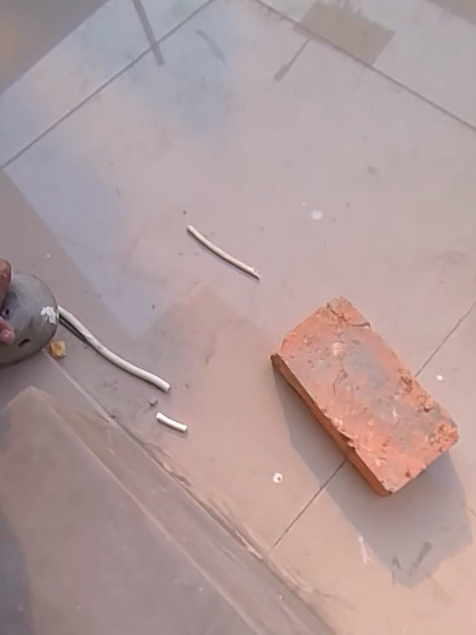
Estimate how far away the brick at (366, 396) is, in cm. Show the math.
Edges: (300, 323), (423, 470)
Real span ≈ 20.3 cm
Apparent span = √((423 - 300)² + (470 - 323)²) = 192 px
Focal length ≈ 500 px
Depth = focal length · real span / apparent span = 500 · 20.3 / 192 = 52.9 cm
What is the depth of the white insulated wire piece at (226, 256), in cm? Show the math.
Edges: (186, 228), (260, 279)
Real span ≈ 11.1 cm
Apparent span = √((260 - 186)² + (279 - 228)²) = 90 px
Depth = focal length · real span / apparent span = 500 · 11.1 / 90 = 61.7 cm
